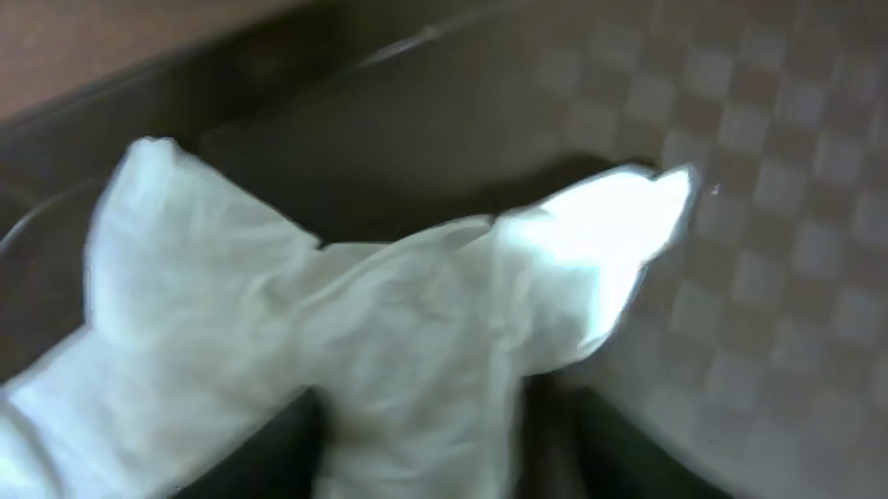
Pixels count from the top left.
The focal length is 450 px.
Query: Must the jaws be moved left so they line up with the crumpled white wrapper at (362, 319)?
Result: yes
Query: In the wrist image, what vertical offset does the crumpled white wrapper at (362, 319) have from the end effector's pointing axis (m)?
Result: In the end effector's frame, the crumpled white wrapper at (362, 319)'s up/down displacement from the approach line is 0.015 meters up.
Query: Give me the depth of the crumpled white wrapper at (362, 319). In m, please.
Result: In camera coordinates, the crumpled white wrapper at (362, 319) has a depth of 0.098 meters.
